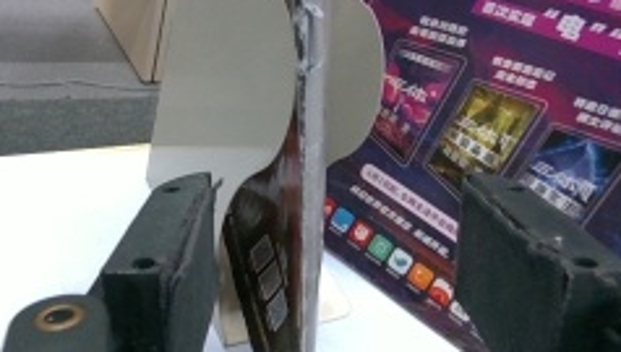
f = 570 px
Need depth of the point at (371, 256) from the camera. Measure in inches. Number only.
13.8
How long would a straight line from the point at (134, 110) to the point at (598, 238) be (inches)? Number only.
58.6
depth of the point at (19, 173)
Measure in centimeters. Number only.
34.0
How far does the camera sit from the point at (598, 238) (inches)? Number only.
11.3
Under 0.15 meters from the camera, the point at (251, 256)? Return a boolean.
false
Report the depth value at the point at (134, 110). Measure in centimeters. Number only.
161.0
